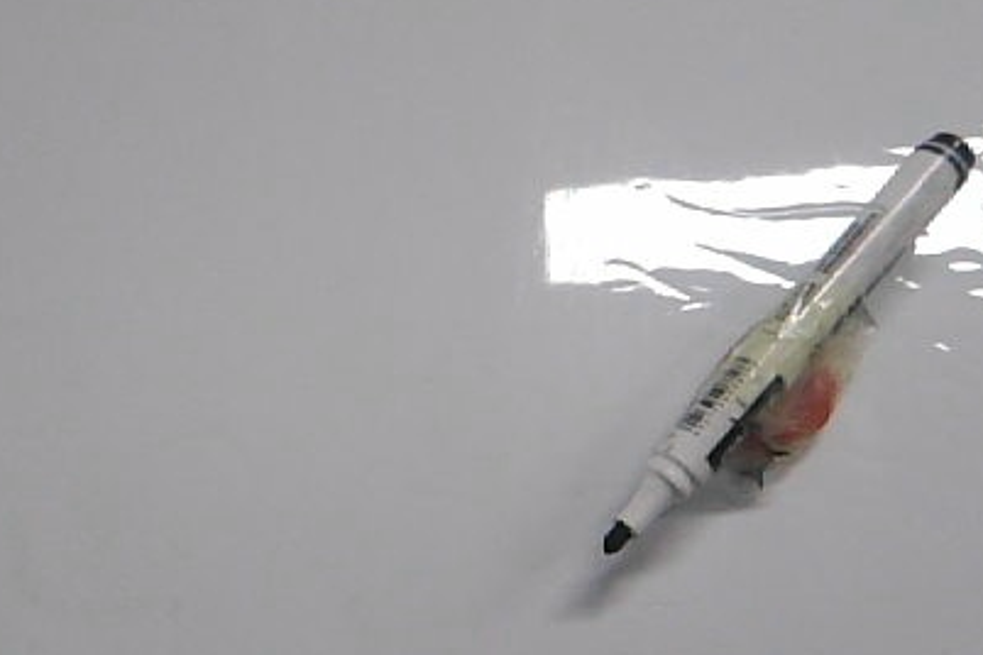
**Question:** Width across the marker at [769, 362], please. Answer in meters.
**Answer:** Probably around 0.015 m.

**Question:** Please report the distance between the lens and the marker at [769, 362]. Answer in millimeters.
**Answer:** Approximately 286 mm.

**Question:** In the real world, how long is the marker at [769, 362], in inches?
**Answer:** That's around 5.3 in.

